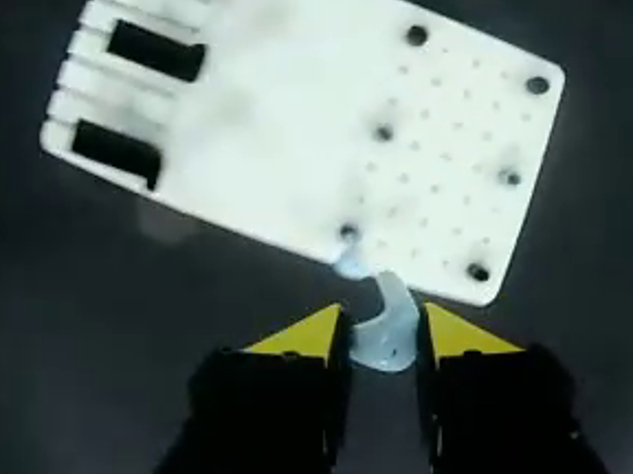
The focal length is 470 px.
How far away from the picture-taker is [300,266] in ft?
0.90

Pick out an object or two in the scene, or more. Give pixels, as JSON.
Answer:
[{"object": "small light blue earbud", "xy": [374, 341]}]

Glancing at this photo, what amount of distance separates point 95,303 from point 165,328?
50mm

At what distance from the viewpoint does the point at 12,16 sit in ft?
0.80

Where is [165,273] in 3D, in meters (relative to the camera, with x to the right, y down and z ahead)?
(-0.092, 0.025, 0.276)

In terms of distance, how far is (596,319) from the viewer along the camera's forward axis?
0.931 ft

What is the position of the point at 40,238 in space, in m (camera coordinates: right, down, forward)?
(-0.184, 0.010, 0.271)

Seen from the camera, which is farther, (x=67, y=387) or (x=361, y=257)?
(x=67, y=387)

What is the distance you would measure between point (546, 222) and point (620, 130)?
0.280 ft

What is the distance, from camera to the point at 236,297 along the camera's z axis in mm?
278

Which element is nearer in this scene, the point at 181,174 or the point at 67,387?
the point at 181,174

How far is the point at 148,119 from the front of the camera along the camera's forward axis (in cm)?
25.1

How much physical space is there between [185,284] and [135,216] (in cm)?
5.0

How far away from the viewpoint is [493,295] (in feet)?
0.89

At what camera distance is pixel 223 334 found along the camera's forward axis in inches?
11.10

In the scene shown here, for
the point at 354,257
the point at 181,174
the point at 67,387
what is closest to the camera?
the point at 354,257

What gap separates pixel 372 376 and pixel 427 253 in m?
0.09

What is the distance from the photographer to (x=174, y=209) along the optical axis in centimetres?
26.8
